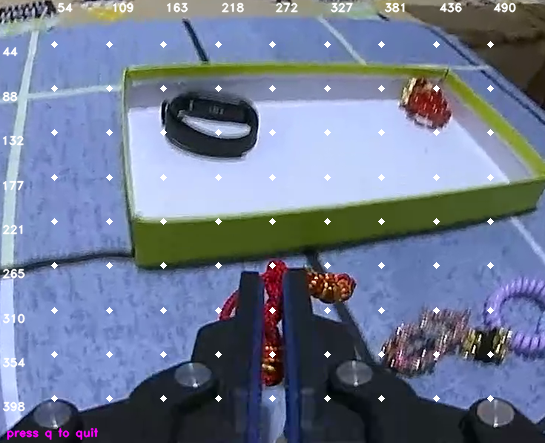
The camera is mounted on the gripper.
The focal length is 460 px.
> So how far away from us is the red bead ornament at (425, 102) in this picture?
About 35.1 centimetres
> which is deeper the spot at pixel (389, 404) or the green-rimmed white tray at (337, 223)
The green-rimmed white tray at (337, 223)
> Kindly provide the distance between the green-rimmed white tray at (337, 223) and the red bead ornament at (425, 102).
About 17.8 centimetres
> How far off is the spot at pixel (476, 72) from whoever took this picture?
About 46.1 centimetres
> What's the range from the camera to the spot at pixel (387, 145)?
About 32.8 centimetres
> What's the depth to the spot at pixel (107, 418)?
About 6.9 centimetres
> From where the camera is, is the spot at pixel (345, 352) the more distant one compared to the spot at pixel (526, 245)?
No
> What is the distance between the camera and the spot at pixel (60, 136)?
About 28.1 centimetres
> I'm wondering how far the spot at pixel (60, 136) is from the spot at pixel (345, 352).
About 26.2 centimetres
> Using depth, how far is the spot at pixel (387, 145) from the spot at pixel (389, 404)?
About 28.0 centimetres
